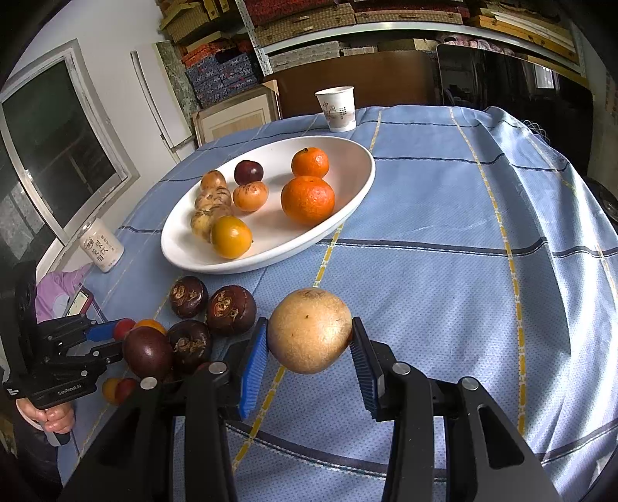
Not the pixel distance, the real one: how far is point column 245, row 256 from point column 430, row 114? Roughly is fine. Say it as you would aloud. Eighteen inches
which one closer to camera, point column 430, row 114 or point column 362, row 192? Point column 362, row 192
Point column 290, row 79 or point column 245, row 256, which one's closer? Point column 245, row 256
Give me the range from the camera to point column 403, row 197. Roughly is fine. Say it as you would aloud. Nine inches
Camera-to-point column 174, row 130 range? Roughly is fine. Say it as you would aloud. Forty-eight inches
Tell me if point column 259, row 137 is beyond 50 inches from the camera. No
